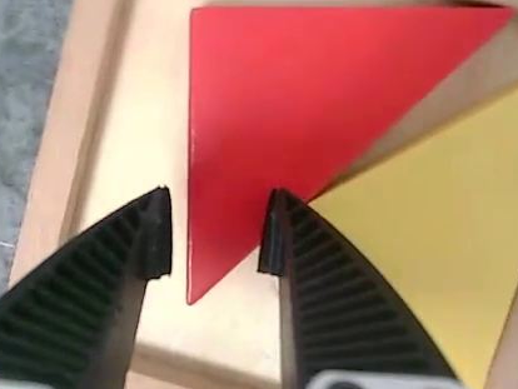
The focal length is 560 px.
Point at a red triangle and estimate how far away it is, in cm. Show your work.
Position in the image: (298, 88)
Edges: (217, 8), (353, 160)
Span in the image = sqrt((353 - 217)**2 + (160 - 8)**2) = 204 px
Real span ~ 4.6 cm
Distance = focal length * real span / span in the image = 560 * 4.6 / 204 = 12.6 cm
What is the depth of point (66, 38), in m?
0.130
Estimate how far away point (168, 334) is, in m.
0.140
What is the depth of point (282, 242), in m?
0.110
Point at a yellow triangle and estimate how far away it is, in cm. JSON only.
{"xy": [443, 215], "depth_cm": 12.7}
